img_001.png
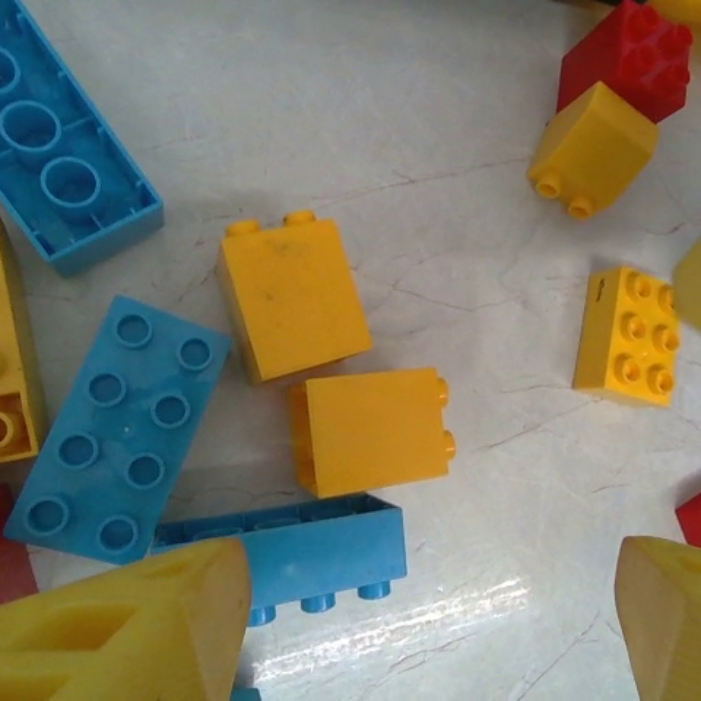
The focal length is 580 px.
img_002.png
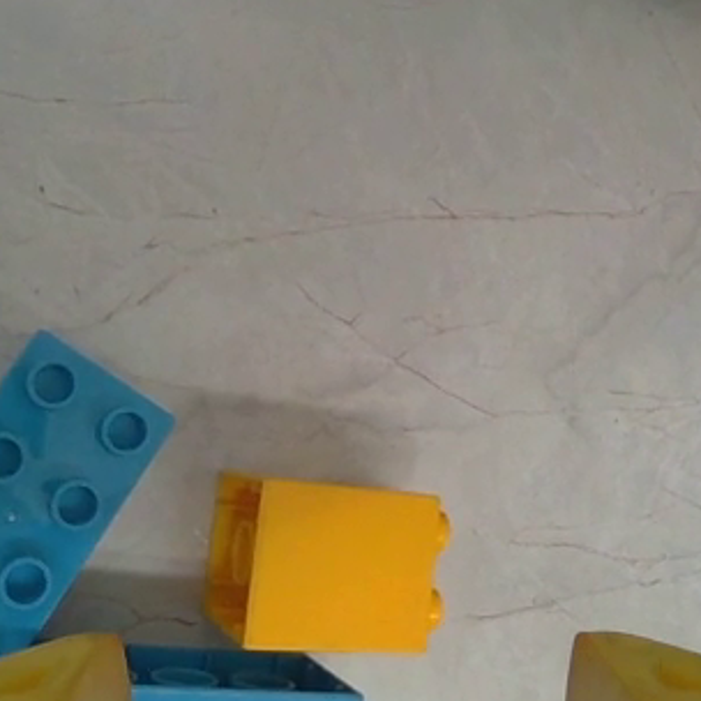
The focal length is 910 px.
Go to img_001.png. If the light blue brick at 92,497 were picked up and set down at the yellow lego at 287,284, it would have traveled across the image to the right.
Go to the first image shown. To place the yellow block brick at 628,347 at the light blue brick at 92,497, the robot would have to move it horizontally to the left in the image.
